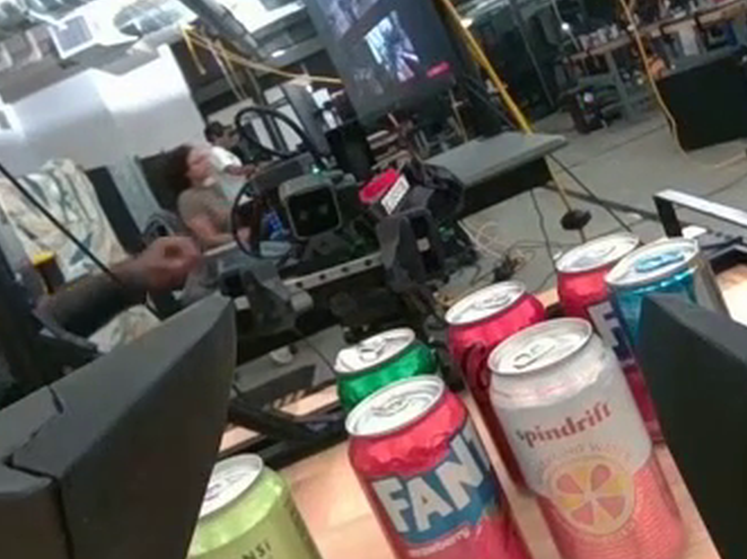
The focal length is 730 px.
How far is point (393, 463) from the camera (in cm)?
34.5
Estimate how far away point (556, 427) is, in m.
0.339
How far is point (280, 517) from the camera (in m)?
0.344
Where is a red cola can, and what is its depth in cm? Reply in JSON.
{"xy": [418, 451], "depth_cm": 34.4}
